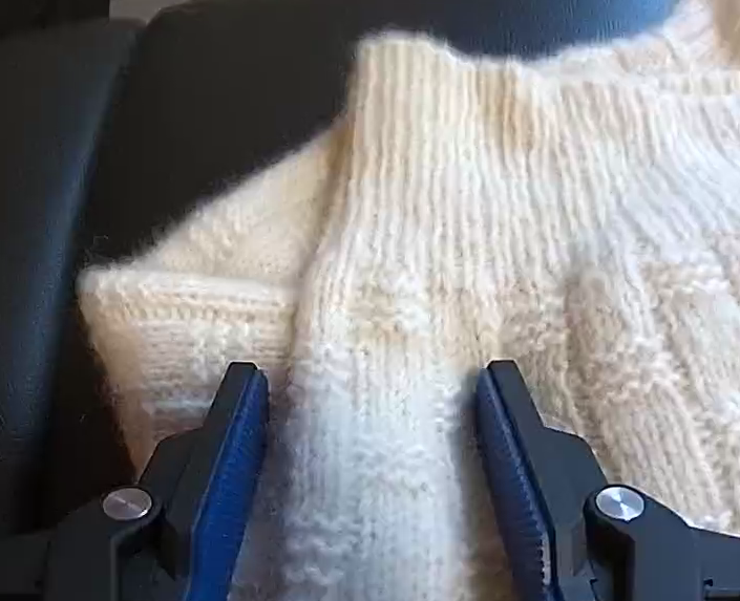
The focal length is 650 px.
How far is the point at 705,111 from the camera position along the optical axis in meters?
0.153

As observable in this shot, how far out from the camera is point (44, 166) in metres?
0.211

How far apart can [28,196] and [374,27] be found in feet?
0.468

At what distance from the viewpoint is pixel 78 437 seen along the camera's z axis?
15.5 centimetres

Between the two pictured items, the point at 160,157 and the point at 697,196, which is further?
the point at 160,157

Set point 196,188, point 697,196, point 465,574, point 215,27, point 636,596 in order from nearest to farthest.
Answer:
point 636,596, point 465,574, point 697,196, point 196,188, point 215,27

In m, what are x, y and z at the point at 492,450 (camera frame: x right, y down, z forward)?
(0.019, 0.024, 0.101)

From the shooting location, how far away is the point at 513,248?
0.431ft

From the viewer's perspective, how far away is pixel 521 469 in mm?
89

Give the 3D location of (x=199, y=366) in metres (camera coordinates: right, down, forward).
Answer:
(-0.032, 0.013, 0.119)

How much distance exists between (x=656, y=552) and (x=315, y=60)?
0.658 feet

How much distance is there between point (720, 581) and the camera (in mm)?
68

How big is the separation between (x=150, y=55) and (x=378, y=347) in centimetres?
18.8

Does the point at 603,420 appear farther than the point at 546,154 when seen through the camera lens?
No

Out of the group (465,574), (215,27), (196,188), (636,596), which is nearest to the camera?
(636,596)

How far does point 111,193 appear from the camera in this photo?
200mm

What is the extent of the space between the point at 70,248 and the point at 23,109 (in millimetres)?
89

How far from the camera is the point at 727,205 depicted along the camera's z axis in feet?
0.424

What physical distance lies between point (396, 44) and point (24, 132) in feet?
0.517

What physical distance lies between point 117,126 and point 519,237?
0.159 metres

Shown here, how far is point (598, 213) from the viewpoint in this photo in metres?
0.133

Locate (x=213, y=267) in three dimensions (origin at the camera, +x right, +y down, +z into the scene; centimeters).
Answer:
(-3.3, -0.7, 13.6)

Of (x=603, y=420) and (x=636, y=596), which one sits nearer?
(x=636, y=596)
